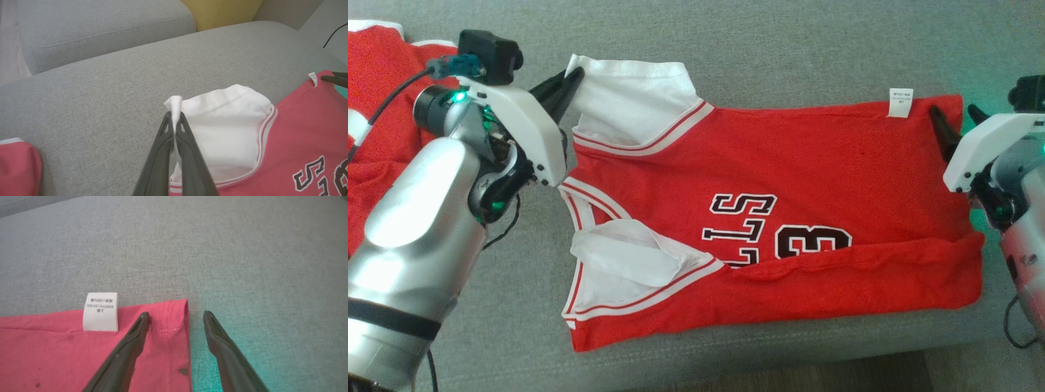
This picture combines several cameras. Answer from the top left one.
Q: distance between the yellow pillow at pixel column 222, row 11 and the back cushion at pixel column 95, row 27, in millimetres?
That's roughly 444 millimetres.
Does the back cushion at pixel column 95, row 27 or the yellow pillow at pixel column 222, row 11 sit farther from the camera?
The yellow pillow is the farther one.
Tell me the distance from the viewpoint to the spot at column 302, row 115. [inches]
Depth: 8.4 inches.
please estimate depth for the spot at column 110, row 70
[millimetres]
Maybe 233 millimetres.
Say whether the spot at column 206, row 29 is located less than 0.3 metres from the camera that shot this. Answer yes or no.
no
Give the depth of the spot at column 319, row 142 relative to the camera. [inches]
It's 7.6 inches away.
